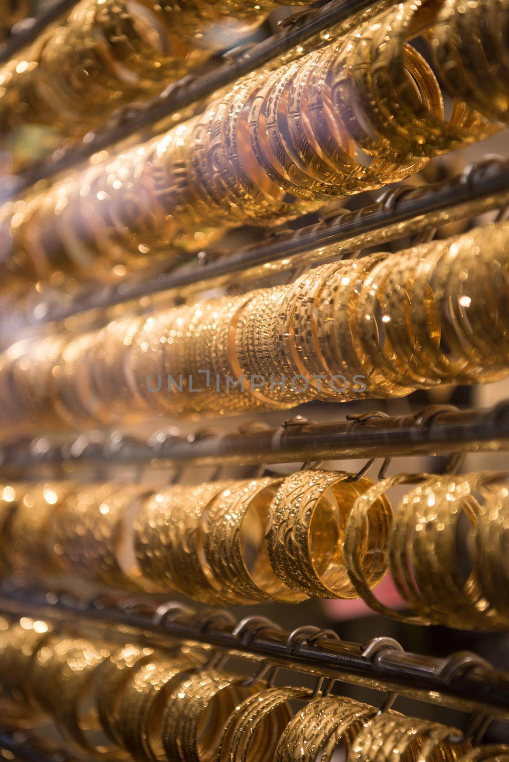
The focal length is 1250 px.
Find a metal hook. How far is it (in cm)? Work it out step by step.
Position in the image: (452, 674)
Opposite edges: (459, 651), (474, 743)
Size in the image = √((474 − 459)² + (743 − 651)²) = 93 px
Actual size ≈ 4.2 cm
Distance from the camera = focal length × actual size ÷ size in the image = 1250 × 4.2 ÷ 93 = 56.5 cm
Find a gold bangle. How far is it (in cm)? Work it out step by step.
Position in the image: (324, 533)
Opposite edges: (301, 471), (348, 597)
Size in the image = √((348 − 301)² + (597 − 471)²) = 134 px
Actual size ≈ 6.5 cm
Distance from the camera = focal length × actual size ÷ size in the image = 1250 × 6.5 ÷ 134 = 60.6 cm
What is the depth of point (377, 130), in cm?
55.5
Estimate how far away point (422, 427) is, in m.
0.57
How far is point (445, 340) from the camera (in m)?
0.54
